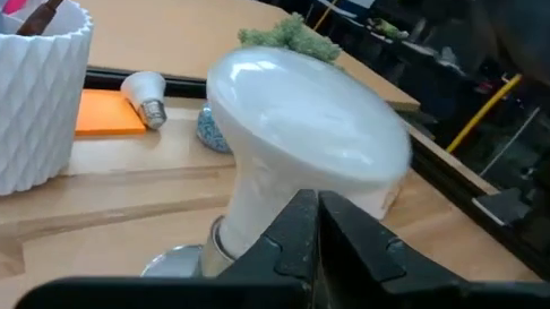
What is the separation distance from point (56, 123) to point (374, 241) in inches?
9.77

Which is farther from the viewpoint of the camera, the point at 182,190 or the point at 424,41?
the point at 424,41

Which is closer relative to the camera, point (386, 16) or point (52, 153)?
point (52, 153)

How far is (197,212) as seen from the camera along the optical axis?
1.046 feet

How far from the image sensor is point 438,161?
0.614 meters

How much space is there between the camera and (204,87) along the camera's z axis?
505 mm

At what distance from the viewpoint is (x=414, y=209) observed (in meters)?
0.474

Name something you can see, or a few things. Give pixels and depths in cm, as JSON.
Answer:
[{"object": "bulb", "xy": [303, 134], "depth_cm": 13.0}]

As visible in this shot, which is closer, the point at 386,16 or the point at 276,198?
the point at 276,198

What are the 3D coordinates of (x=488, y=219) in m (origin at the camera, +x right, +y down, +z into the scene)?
(0.293, 0.088, 0.504)

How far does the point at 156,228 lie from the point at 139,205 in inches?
1.05

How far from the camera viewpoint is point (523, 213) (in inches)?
21.60

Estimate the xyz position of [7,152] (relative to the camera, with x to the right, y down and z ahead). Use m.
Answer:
(-0.170, -0.002, 0.230)

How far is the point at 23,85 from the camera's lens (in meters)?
0.210

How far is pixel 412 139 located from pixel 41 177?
0.572 metres

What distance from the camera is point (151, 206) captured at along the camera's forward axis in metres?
0.303

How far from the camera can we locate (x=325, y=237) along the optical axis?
3.48 inches

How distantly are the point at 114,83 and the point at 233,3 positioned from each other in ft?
2.589
